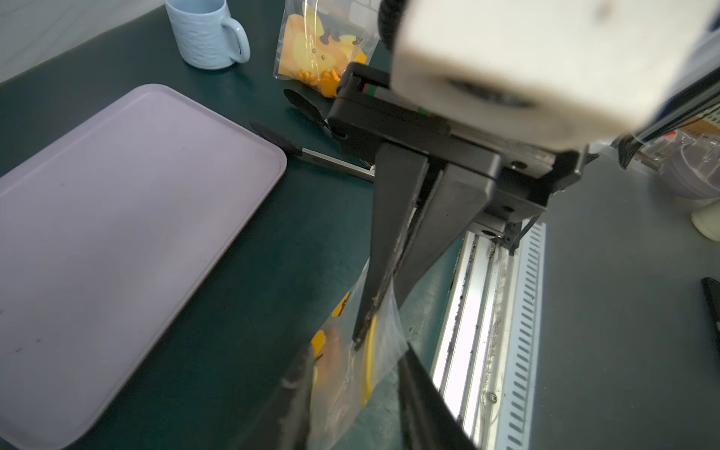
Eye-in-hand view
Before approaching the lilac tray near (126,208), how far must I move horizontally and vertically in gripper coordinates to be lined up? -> Left 29.4 cm, down 4.9 cm
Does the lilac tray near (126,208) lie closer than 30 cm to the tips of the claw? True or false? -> False
